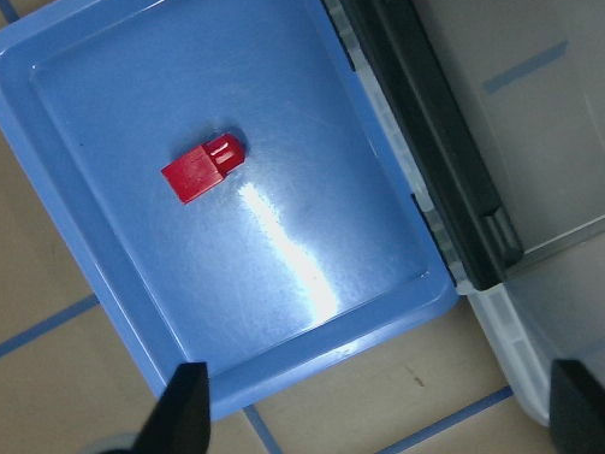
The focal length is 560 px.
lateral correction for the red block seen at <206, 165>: left
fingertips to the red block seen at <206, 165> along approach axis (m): 0.25
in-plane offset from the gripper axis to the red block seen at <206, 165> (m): left by 0.11 / up by 0.03
